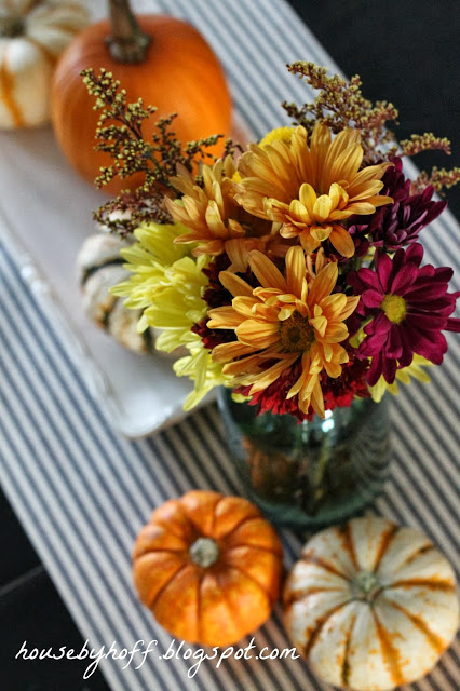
From the look of it, the glass mason jar is 69.6 cm from the camera.
The range from the camera to the orange pumpkin at (x=208, y=567) is 74.7 cm.
Along the camera's viewing axis, the white pumpkin at (x=109, y=305) is 79.2 cm out.
In camera coordinates, the point at (x=337, y=432) has a depth of 68.3 cm.
The distance between the lens and the point at (x=179, y=471) is 82.4 cm.
